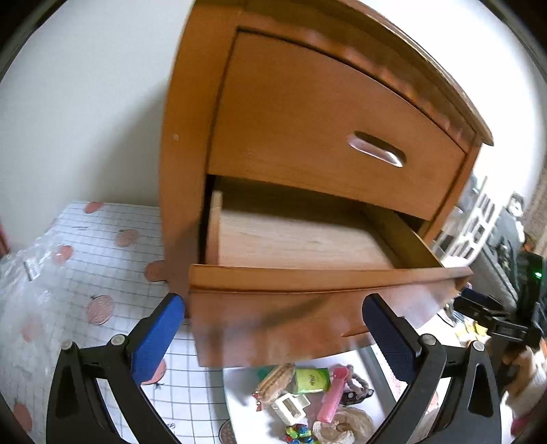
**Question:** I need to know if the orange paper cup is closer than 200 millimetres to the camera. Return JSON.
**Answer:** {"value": null}

**Question:** Point to the green packet, then give the depth in millimeters. Return JSON.
**Answer:** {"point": [312, 379], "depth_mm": 292}

**Question:** Point to the pink clip. Return JSON.
**Answer:** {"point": [330, 396]}

